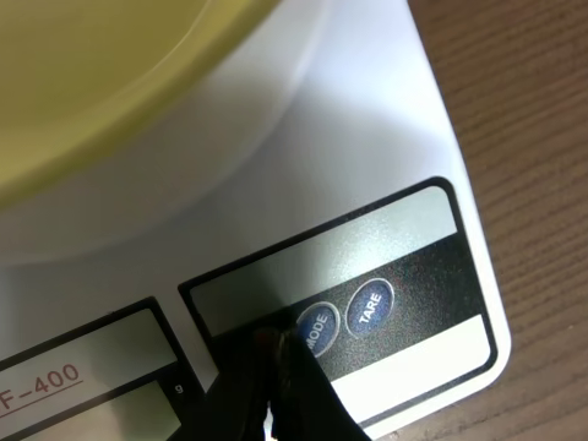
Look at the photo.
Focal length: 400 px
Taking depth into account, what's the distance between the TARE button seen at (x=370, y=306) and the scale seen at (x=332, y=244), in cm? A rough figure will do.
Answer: 2 cm.
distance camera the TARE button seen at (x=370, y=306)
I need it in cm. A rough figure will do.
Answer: 10 cm.
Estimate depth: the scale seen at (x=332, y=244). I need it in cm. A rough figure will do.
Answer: 9 cm.
